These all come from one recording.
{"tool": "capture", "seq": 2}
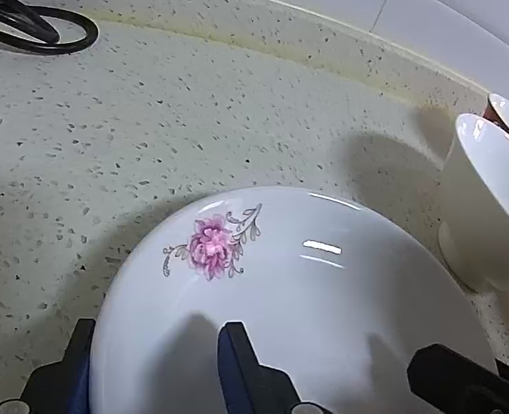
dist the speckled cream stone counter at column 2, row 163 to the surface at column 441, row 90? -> 35.8 cm
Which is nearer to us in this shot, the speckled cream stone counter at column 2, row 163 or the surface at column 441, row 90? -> The speckled cream stone counter at column 2, row 163 is in front.
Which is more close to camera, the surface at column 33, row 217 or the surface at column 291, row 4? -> Pretty sure it's the surface at column 33, row 217.
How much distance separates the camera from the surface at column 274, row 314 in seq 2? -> Depth: 15.1 cm.
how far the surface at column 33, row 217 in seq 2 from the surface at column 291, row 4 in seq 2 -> Around 24.9 cm, point to point.
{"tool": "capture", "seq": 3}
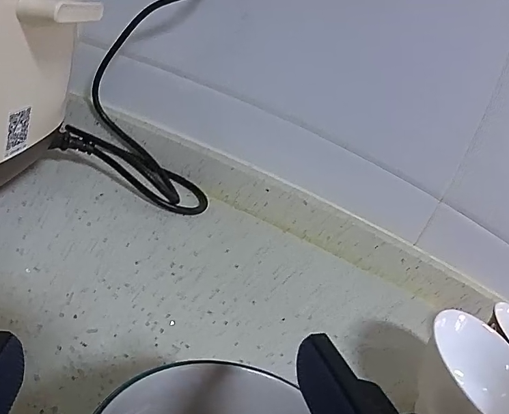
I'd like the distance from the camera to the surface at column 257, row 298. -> About 30.0 cm.
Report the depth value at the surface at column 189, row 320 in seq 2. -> Around 13.4 cm.
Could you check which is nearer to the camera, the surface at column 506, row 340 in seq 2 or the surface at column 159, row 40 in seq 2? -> The closer one is the surface at column 506, row 340 in seq 2.
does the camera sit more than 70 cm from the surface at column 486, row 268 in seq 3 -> no
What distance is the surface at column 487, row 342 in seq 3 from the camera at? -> Somewhere near 27.4 cm.
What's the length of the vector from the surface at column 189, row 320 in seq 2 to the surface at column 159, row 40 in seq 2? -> 21.1 cm or so.
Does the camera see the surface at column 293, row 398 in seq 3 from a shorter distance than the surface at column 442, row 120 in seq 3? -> yes
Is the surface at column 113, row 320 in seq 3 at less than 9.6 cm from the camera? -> no
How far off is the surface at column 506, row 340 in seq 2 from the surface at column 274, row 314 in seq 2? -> Close to 14.9 cm.
